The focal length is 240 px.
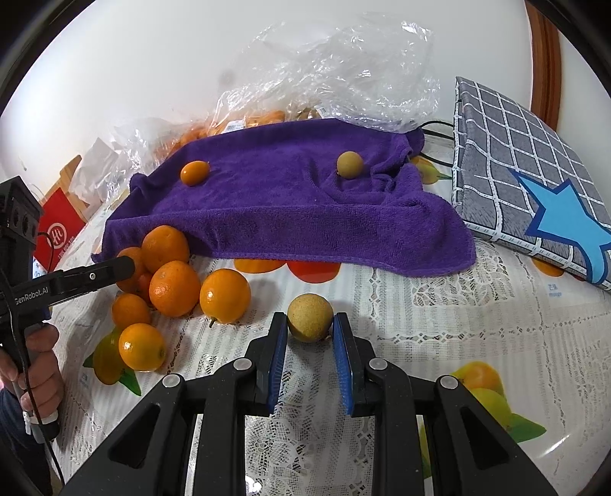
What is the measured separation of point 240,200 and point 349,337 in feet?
0.60

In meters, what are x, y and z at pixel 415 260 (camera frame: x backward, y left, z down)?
(-0.136, -0.065, 0.000)

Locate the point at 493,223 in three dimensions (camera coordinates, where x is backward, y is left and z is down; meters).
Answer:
(-0.135, -0.137, -0.028)

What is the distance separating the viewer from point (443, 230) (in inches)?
5.09

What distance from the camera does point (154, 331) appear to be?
12.2 cm

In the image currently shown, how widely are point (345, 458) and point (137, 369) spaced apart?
132 mm

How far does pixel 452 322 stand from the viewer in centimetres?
11.7

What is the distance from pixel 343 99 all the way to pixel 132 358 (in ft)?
1.22

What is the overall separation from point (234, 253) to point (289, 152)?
0.18m

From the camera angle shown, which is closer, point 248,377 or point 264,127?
point 248,377

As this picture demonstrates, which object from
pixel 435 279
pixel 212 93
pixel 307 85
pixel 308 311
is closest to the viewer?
pixel 308 311

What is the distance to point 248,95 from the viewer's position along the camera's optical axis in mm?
361

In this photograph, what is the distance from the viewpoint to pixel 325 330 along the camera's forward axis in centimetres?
11.8

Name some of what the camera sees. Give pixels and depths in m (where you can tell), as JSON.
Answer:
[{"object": "purple terry-cloth towel", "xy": [290, 214], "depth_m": 0.147}, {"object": "white lace tablecloth", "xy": [439, 313]}, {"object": "small tan fruit", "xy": [309, 319], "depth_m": 0.115}]

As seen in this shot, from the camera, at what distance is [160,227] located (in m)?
0.16

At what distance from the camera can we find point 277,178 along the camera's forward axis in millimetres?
242

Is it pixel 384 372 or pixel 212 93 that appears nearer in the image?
pixel 384 372

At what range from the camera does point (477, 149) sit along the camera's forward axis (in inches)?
7.37
